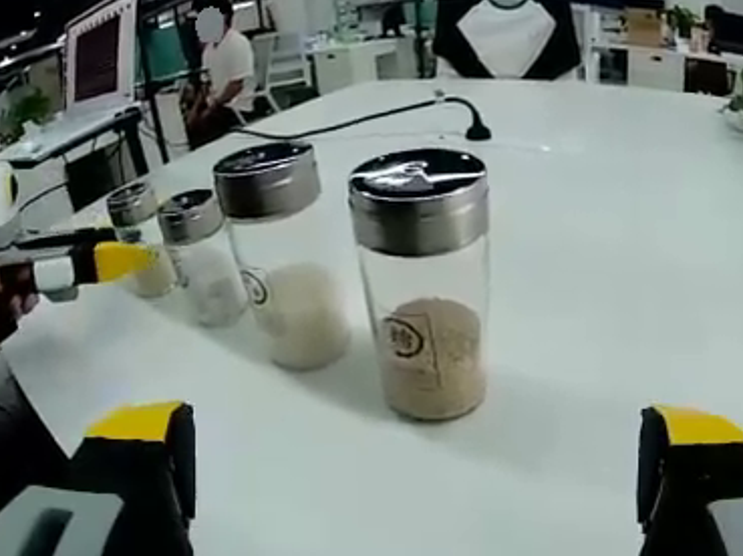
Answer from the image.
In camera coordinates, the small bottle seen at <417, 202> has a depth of 14.4 centimetres.
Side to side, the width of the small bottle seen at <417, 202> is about 4.9 centimetres.
